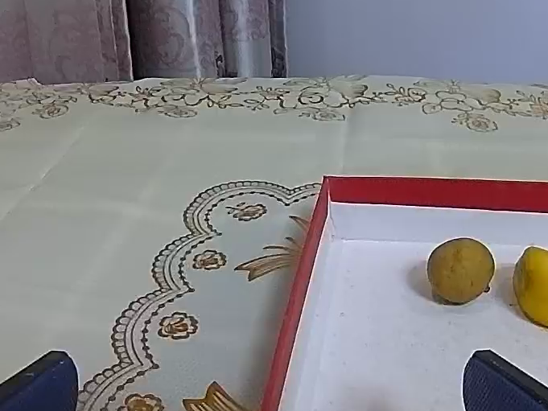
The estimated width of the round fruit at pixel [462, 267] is 3.0 centimetres.
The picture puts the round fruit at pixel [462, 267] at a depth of 24.6 centimetres.
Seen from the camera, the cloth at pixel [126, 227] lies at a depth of 33.6 centimetres.
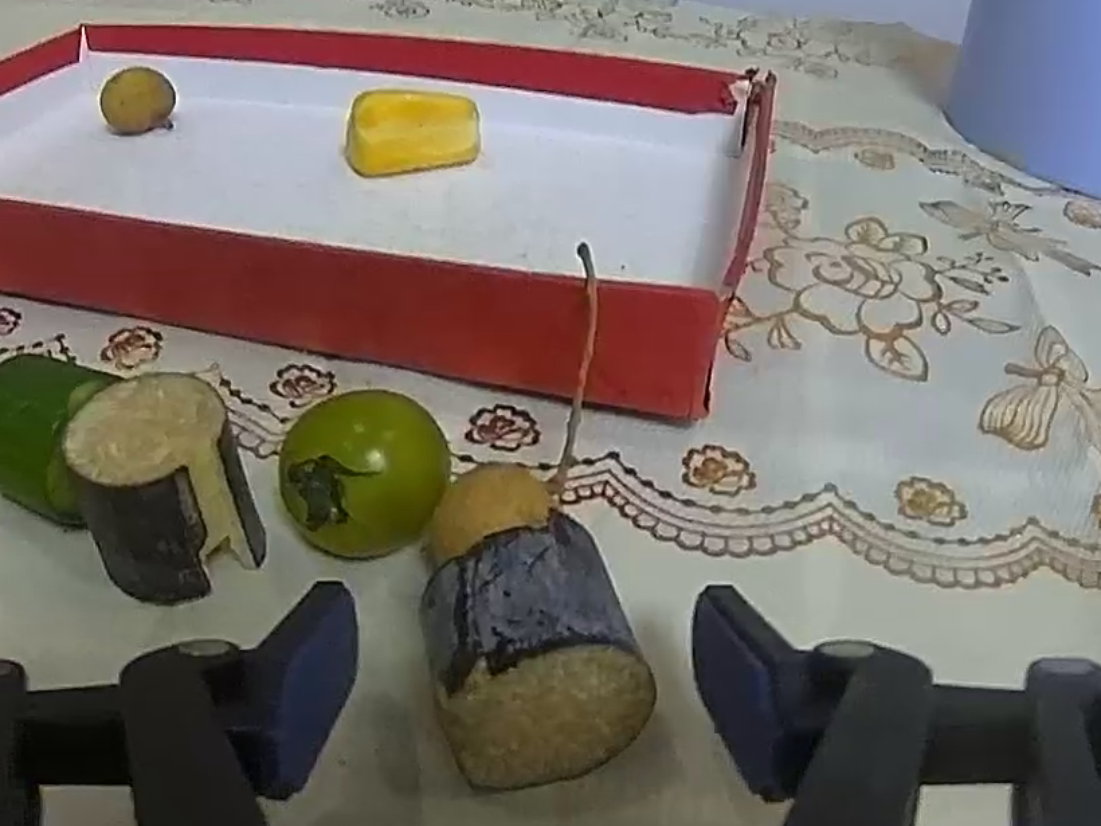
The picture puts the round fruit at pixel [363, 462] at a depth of 18.7 centimetres.
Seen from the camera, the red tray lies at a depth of 24.3 centimetres.
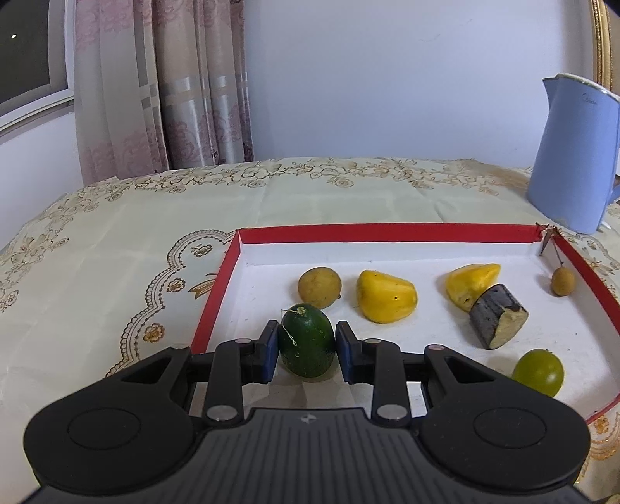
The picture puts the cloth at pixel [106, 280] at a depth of 23.4 centimetres.
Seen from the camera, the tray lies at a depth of 22.4 centimetres.
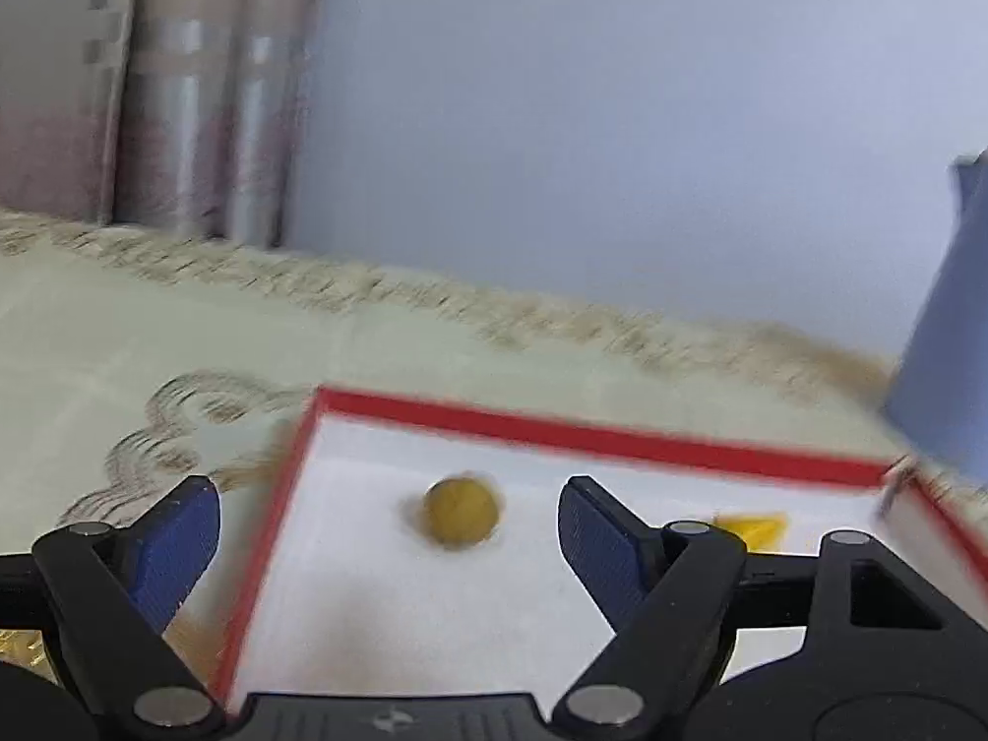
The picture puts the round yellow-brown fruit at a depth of 27.0 centimetres.
